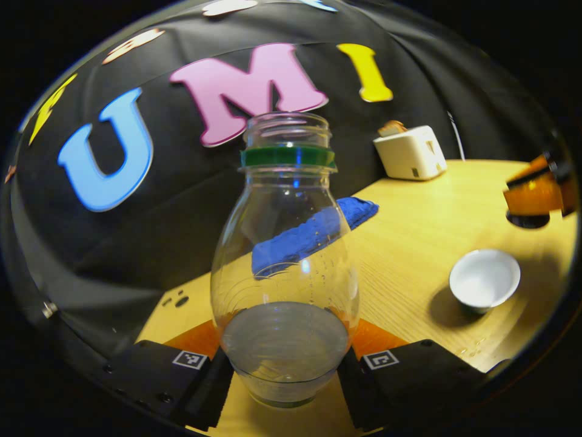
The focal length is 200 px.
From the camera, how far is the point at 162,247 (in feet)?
1.45

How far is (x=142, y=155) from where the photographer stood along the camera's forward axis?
33.6 cm

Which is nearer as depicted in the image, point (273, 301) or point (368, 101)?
point (273, 301)

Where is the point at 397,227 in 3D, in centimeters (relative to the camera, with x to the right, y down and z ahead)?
(22.2, 2.0, 36.2)

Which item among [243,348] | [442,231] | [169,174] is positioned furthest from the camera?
[169,174]

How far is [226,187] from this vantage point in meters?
0.45

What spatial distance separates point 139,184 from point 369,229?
0.56 m

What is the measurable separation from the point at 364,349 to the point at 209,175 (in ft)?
1.52

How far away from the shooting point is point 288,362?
0.06 metres

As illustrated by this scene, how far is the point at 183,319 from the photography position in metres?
0.34

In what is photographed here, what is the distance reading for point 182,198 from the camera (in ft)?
1.38

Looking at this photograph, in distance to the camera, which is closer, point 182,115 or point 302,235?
point 302,235

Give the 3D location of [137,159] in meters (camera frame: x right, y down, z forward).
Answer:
(-0.363, -0.162, 0.335)

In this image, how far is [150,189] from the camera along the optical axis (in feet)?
1.24

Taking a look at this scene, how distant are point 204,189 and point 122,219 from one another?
258 mm

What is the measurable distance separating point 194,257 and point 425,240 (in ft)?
1.82

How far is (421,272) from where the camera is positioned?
0.23 metres

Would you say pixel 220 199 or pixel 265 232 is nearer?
pixel 265 232

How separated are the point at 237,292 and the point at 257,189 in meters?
0.05

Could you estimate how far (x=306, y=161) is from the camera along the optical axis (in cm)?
7.0

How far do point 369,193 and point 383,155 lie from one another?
15.5cm

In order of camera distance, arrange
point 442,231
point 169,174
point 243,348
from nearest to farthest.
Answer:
point 243,348, point 442,231, point 169,174

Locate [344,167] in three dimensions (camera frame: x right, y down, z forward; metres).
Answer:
(0.163, -0.176, 0.552)
